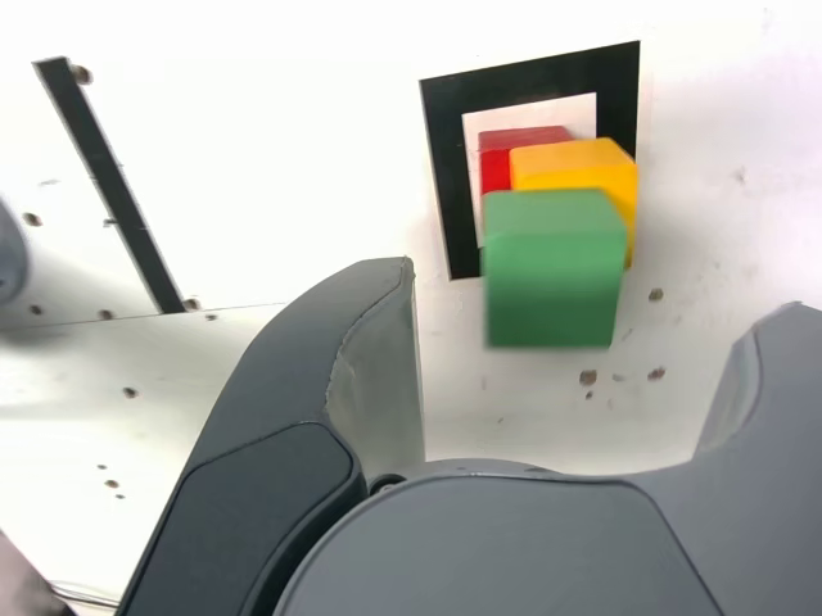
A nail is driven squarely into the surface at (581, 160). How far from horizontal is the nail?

2°

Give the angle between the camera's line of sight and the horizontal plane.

58°

